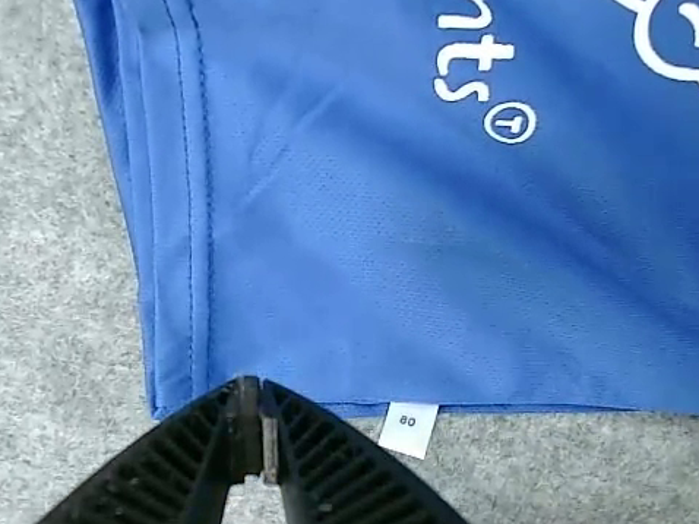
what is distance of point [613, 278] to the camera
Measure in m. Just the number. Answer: 0.198
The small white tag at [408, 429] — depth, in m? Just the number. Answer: 0.209
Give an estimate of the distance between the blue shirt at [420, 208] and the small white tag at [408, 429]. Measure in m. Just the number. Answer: 0.069
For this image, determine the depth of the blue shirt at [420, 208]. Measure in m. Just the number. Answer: 0.192
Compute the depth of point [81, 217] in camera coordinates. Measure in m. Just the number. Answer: 0.190
